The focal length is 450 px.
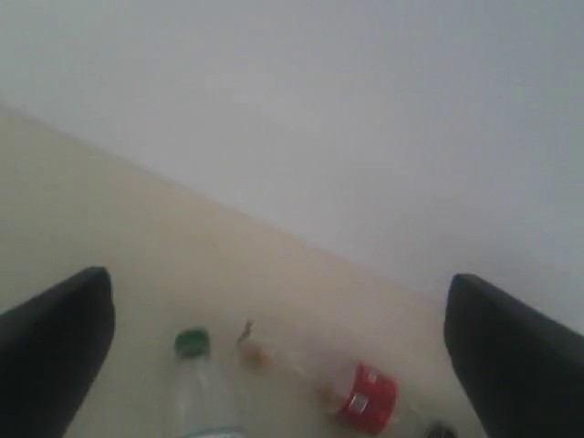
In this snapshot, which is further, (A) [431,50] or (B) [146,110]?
(B) [146,110]

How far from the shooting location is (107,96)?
548mm

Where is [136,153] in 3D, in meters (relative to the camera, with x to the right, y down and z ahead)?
(-0.205, -0.060, 0.601)

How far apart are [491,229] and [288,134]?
282mm

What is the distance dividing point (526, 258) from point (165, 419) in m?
0.469

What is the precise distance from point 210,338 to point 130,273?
11.5cm

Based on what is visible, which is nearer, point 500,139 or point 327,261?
point 500,139

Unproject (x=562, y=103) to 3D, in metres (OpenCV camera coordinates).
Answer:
(0.259, -0.091, 0.433)

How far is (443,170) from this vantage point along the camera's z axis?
51.0 cm

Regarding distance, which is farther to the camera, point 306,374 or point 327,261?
point 327,261

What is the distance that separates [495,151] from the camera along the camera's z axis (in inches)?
18.75

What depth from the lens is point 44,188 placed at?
537mm

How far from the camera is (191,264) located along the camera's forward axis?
1.754ft

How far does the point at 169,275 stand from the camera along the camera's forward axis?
51.3 cm

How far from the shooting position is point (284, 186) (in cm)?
59.1

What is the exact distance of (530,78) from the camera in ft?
1.386

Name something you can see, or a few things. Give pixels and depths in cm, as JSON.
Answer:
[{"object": "red-label bottle", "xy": [363, 397], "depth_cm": 46.6}, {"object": "green-label bottle", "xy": [197, 382], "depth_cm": 43.8}]

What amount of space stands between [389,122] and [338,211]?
15.8 centimetres
